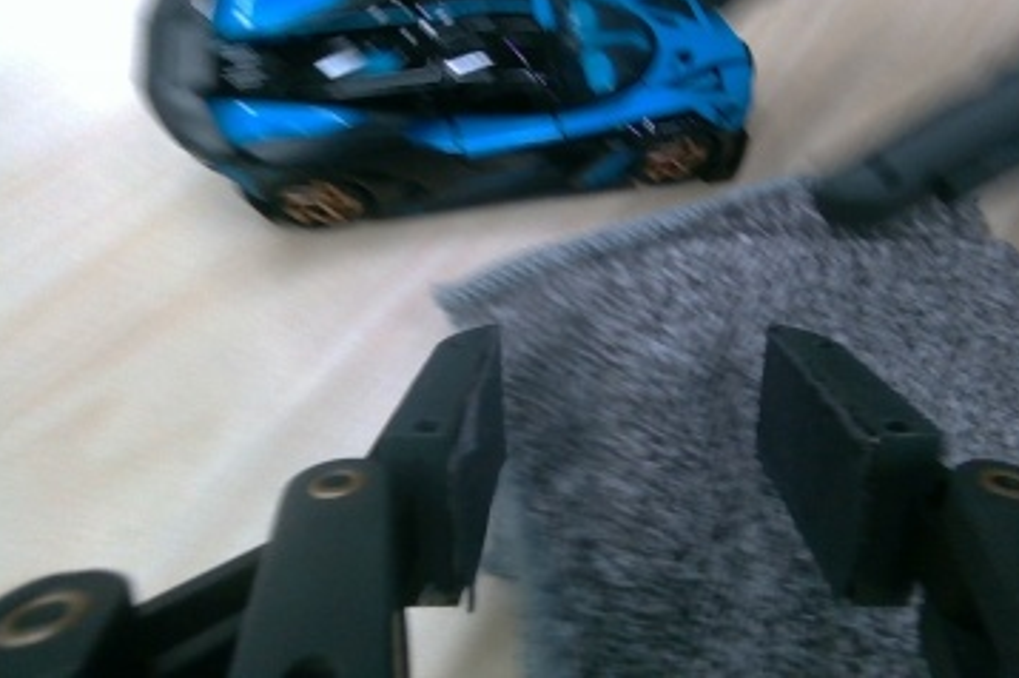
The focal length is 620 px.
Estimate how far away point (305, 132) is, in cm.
14.0
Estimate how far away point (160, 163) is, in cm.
16.4
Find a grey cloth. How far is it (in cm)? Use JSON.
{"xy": [658, 556], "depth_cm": 12.7}
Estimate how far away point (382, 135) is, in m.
0.143
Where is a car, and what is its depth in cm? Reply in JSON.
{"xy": [374, 103], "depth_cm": 14.5}
